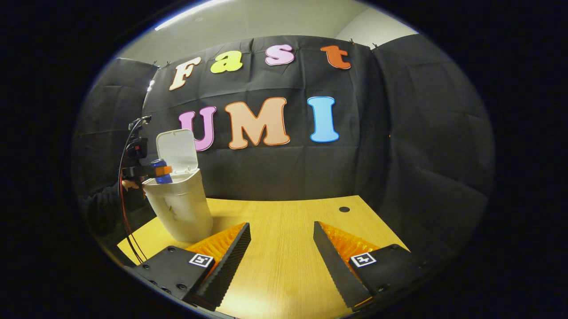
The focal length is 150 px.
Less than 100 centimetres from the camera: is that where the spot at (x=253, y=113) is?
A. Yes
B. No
A
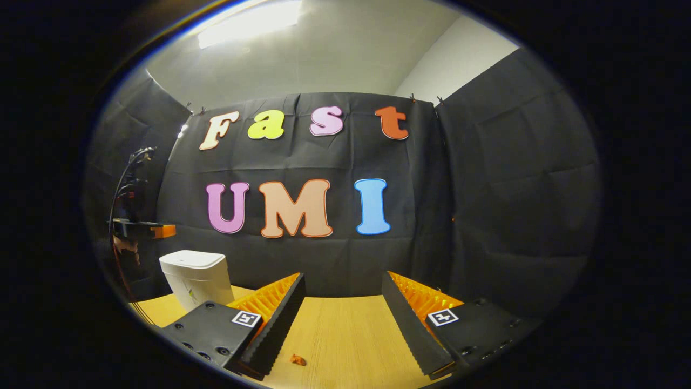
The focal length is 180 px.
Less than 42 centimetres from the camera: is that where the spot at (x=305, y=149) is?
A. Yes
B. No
B
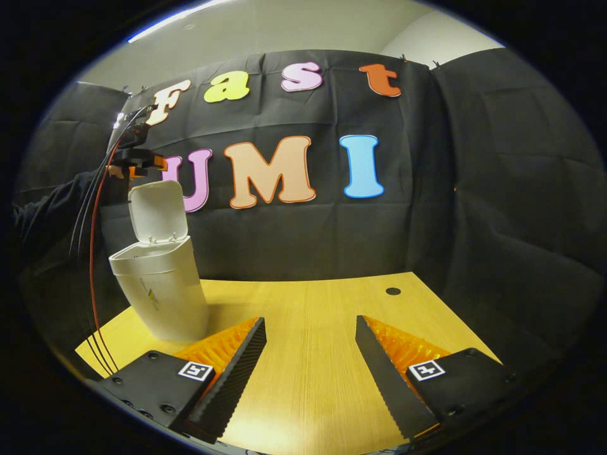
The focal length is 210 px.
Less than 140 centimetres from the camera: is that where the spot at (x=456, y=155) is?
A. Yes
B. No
A
